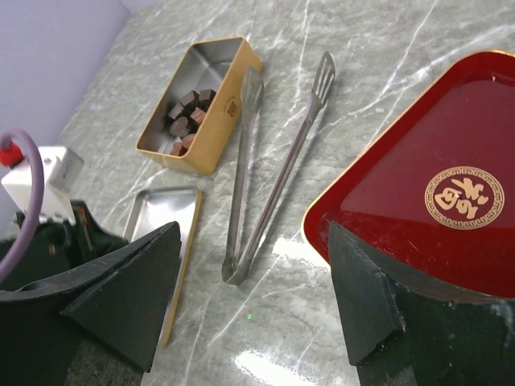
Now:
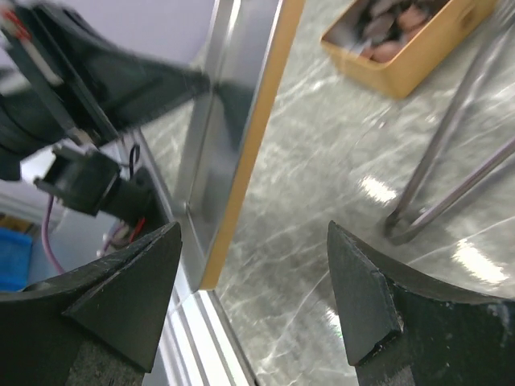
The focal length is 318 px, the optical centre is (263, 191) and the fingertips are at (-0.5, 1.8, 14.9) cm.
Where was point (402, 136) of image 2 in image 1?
[219, 200]
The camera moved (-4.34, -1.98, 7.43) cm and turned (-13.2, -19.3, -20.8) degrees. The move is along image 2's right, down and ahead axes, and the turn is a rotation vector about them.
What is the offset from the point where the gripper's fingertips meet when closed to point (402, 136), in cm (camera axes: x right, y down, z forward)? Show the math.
In image 1: (219, 200)
Lens distortion: small
Corrected for the turn = (219, 200) rotated by (13.2, 19.3, 20.8) degrees = (339, 129)
Disparity in x = 339 - 402 = -63 px
Pixels from centre = 339 - 263 = 76 px
Depth = (focal length * move right - pixels from centre * move ahead) / disparity = (318 * (-4.34) - 76 * 7.43) / (-63) = (-1380.12 - 564.68) / (-63) = -1944.8 / (-63) = 30.9 cm
Right of the camera ≈ 13.6 cm
Down from the camera ≈ -5.4 cm
Offset = (right, down, depth) - fingertips = (13.6, -5.4, 30.9) - (-0.5, 1.8, 14.9) = (14.1, -7.2, 16.0) cm
Would the fingertips close on that exact spot? no
